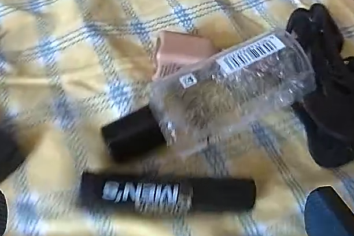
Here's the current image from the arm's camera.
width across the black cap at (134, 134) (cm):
2.4
